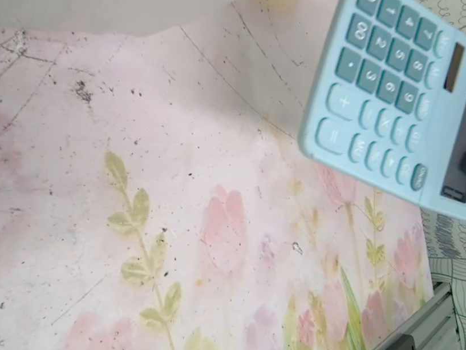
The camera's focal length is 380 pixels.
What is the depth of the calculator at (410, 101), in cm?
24.6
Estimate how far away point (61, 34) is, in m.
0.243
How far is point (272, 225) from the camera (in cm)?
35.9
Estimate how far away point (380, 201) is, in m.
0.523
